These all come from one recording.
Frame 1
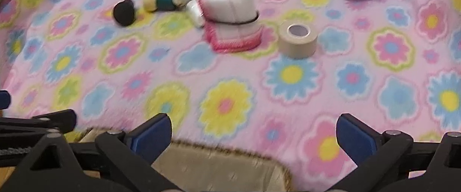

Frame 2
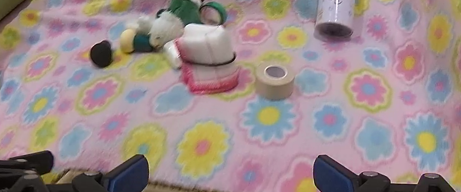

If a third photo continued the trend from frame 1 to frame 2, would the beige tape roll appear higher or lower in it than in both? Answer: Lower
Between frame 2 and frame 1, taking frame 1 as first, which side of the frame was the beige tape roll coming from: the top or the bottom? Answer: The top
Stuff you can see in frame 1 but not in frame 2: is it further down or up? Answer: Down
